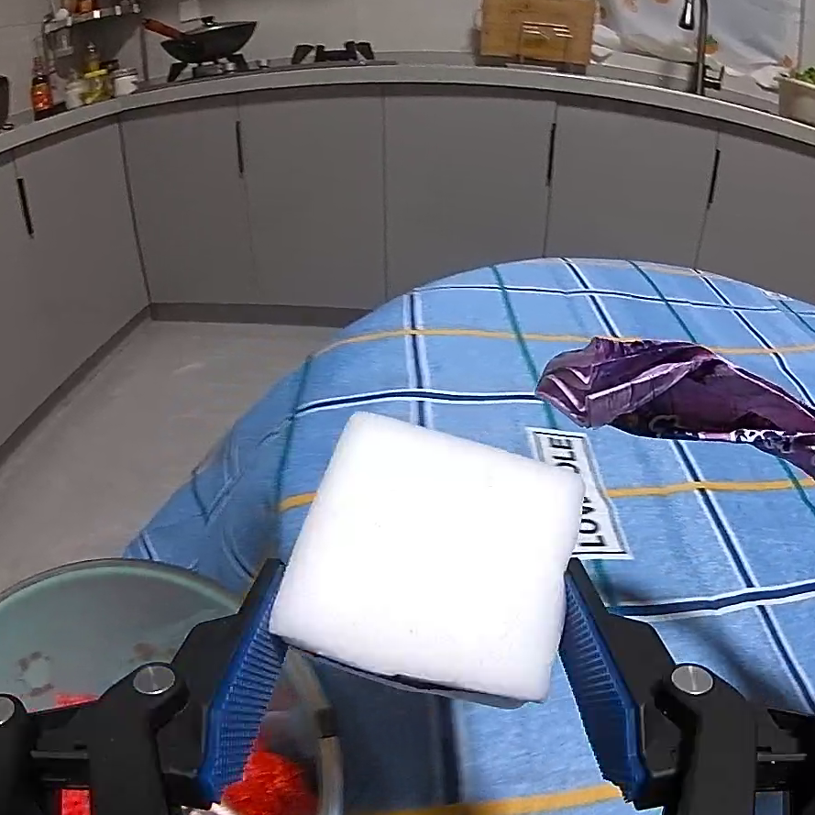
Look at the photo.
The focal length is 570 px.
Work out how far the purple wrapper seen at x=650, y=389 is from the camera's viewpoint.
Approx. 16.2 cm.
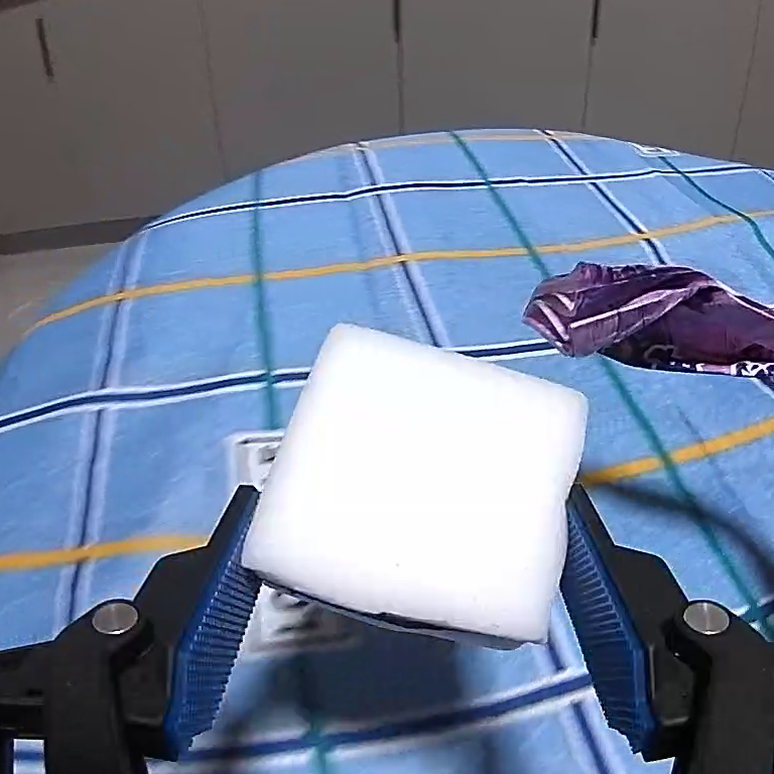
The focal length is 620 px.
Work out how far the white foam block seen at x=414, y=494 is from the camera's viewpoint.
Approx. 10.8 cm.
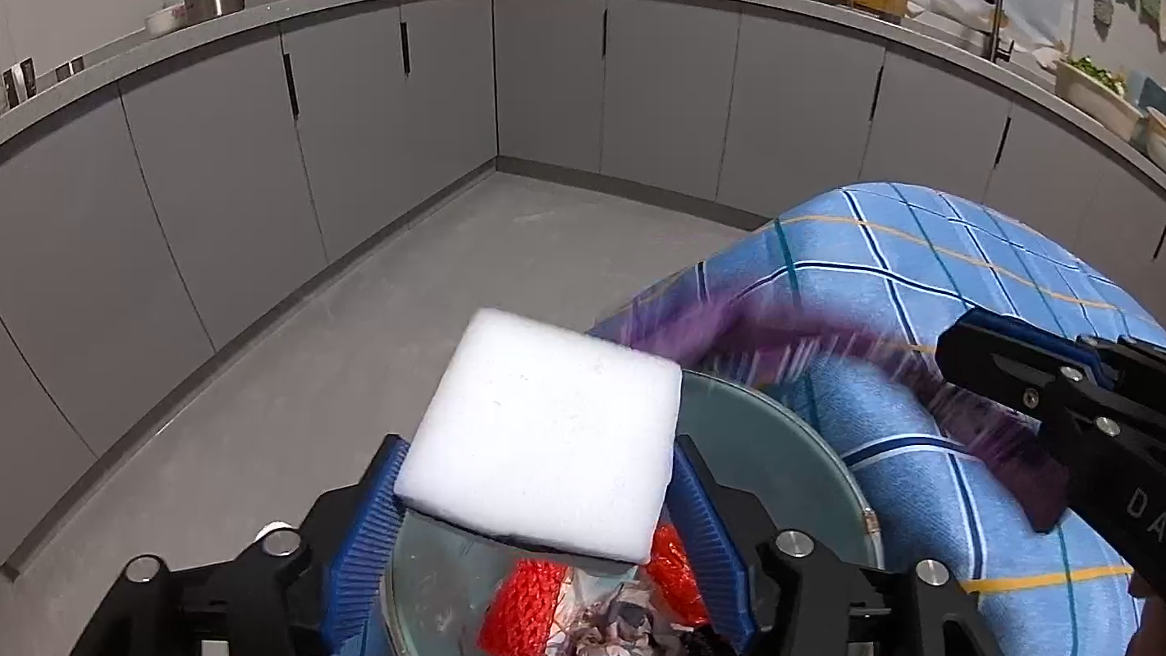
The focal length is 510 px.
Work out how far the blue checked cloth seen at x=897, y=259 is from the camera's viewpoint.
Approx. 32.3 cm.
